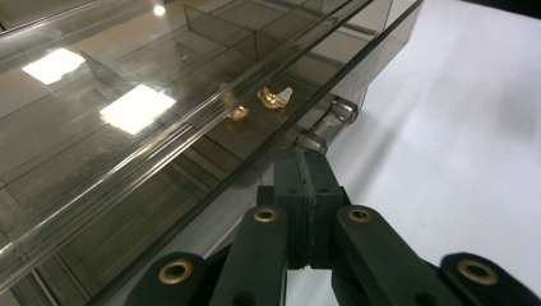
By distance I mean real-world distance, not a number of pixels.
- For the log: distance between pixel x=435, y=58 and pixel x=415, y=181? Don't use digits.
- One hundred seventy millimetres
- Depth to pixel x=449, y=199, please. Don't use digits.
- One hundred eighty-eight millimetres
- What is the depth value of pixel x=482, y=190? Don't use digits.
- One hundred ninety-two millimetres
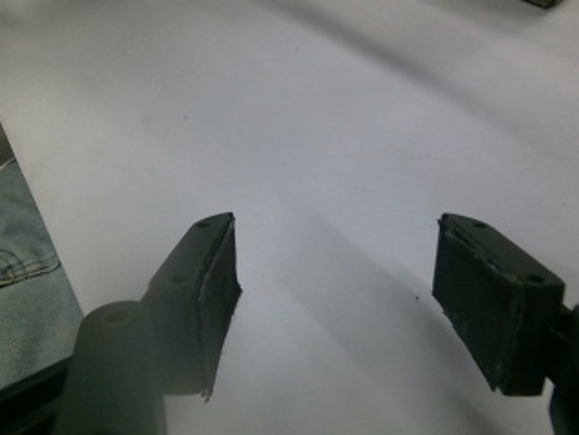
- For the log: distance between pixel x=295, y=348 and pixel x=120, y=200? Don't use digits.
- One hundred four millimetres
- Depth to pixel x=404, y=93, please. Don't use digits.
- One hundred sixty-six millimetres
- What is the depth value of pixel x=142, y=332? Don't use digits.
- Sixty millimetres
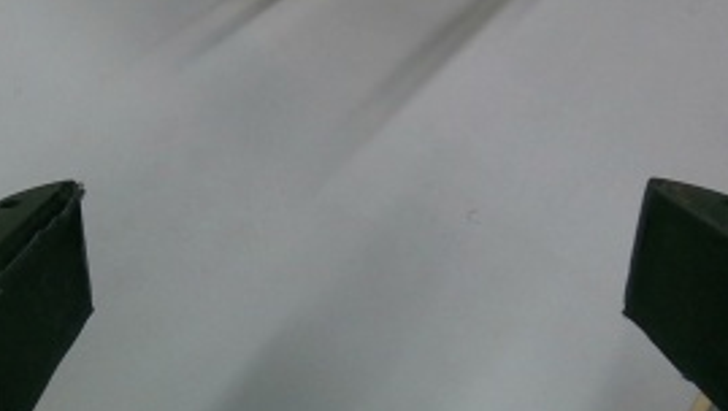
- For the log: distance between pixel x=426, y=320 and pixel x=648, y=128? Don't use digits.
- One hundred nine millimetres
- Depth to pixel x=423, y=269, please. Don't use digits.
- One hundred seventy-two millimetres
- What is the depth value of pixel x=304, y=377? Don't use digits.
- One hundred fifty-one millimetres
